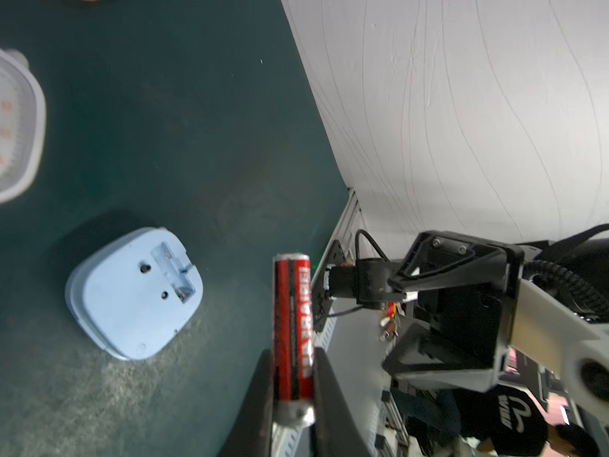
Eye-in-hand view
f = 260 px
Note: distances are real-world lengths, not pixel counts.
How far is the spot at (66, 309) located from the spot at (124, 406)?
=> 95 millimetres
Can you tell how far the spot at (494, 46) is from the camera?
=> 485 millimetres
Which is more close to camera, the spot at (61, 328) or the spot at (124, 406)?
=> the spot at (61, 328)
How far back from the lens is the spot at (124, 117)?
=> 232 millimetres
